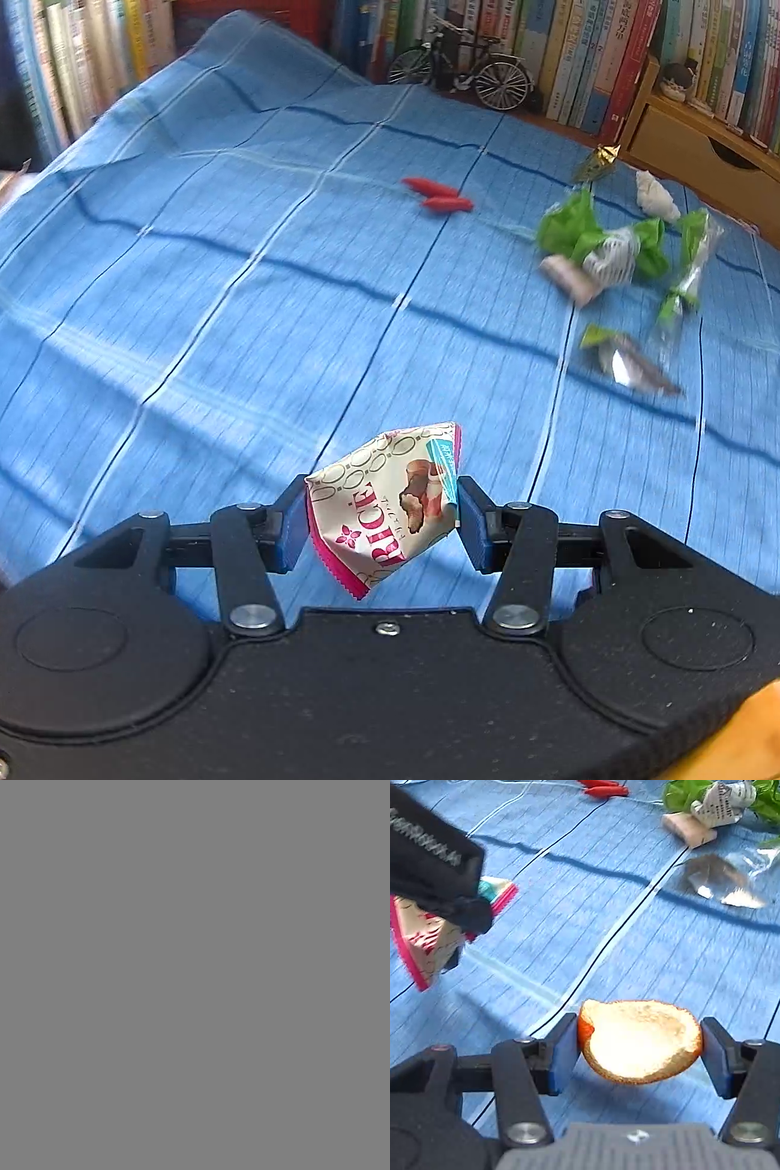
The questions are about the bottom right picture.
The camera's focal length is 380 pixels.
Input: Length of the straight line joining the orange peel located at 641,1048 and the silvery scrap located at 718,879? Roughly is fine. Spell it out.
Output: seventeen centimetres
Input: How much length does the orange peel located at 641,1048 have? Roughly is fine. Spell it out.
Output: four centimetres
